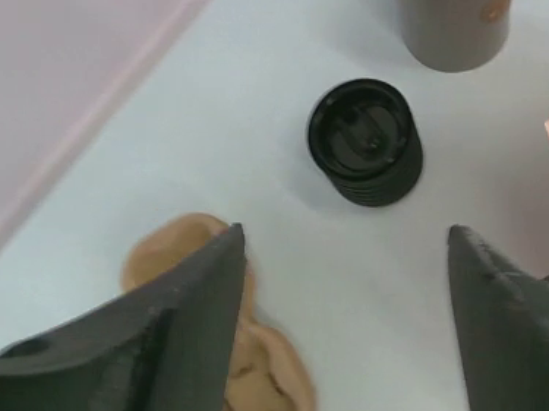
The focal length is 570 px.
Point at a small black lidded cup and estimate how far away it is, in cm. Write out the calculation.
Location: (365, 141)
Endpoints: (344, 84), (384, 205)
Span in the image = sqrt((384 - 344)^2 + (205 - 84)^2) = 127 px
Actual span: about 11.2 cm
Distance = focal length * actual span / span in the image = 570 * 11.2 / 127 = 50.3 cm
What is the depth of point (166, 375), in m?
0.08
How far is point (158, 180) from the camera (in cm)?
59.2
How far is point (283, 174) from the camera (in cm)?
56.5
